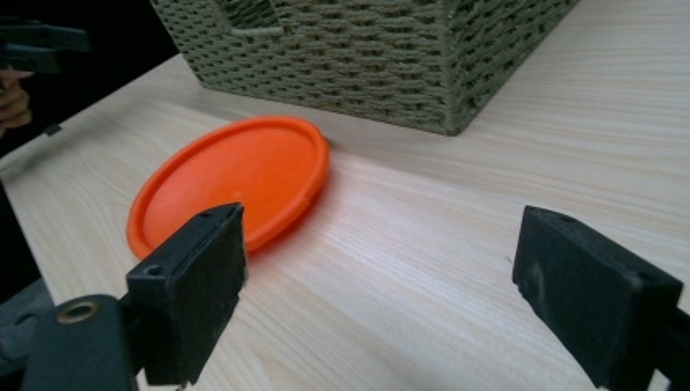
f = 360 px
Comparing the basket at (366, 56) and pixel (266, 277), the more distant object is the basket at (366, 56).
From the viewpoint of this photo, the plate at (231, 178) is 27.6 cm away.
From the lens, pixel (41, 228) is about 33.0 cm away.
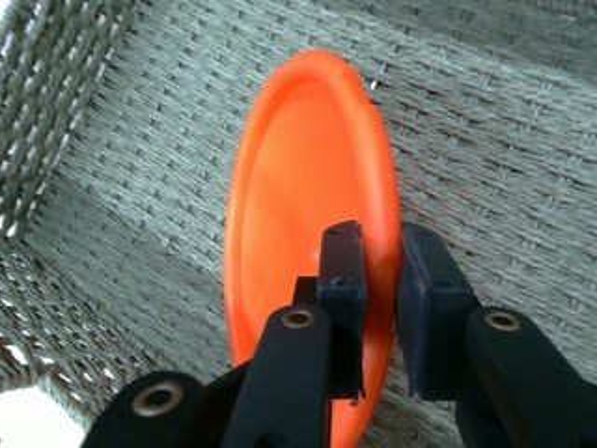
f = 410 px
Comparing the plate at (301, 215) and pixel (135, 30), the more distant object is pixel (135, 30).
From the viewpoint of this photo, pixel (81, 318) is 24.4 cm away.
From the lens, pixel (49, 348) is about 20.4 cm away.
